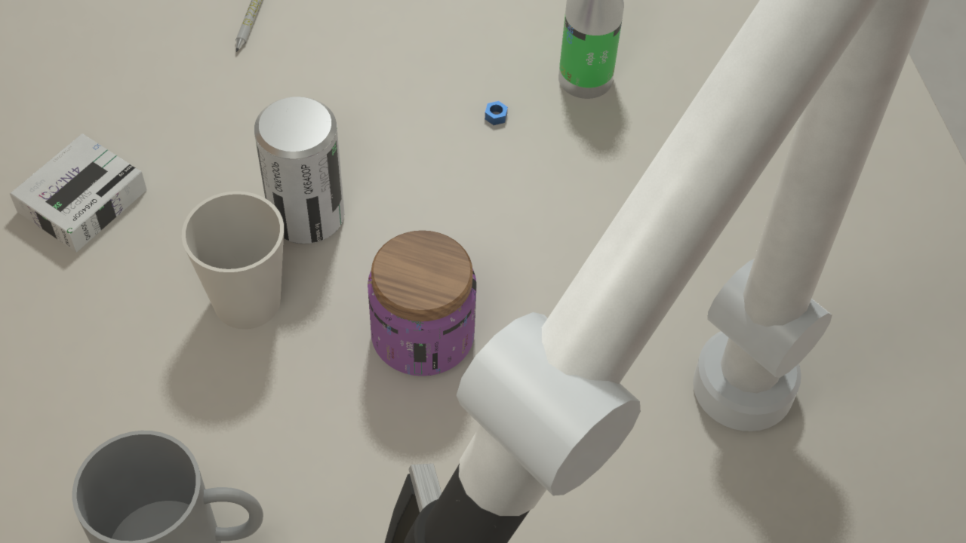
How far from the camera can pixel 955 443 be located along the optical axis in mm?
1073

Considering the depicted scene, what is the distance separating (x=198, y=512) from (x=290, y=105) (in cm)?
34.9

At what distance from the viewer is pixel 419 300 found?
40.27 inches

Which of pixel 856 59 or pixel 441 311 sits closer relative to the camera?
pixel 856 59

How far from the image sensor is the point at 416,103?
4.144 feet

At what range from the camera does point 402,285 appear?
103.0cm

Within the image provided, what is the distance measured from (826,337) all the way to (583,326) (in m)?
0.54

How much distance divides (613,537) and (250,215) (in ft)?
1.25

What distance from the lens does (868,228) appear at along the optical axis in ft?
3.92

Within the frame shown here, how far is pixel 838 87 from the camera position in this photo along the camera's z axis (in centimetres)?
77.3

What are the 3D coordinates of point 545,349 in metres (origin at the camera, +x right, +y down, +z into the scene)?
(0.030, 0.038, 0.650)

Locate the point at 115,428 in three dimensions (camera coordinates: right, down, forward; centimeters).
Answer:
(-28.7, 12.3, 105.9)

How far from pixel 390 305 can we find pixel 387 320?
17 millimetres

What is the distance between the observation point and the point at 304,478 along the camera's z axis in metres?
1.04

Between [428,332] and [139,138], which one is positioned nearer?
[428,332]

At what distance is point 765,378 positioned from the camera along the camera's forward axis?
103.7cm

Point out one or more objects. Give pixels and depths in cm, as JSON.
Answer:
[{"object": "can", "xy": [301, 167], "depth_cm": 107.7}, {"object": "jar", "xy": [422, 302], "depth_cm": 102.2}]

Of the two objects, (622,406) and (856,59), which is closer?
(622,406)
